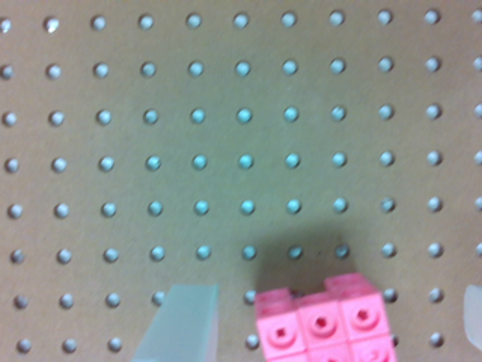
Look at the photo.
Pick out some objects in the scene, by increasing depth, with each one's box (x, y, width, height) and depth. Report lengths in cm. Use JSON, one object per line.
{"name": "pink plastic block", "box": [339, 285, 51, 56], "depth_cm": 21.4}
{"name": "pink plastic block", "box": [256, 300, 50, 60], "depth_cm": 21.5}
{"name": "pink plastic block", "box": [298, 293, 48, 57], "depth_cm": 21.5}
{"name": "pink plastic block", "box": [324, 273, 50, 20], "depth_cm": 24.0}

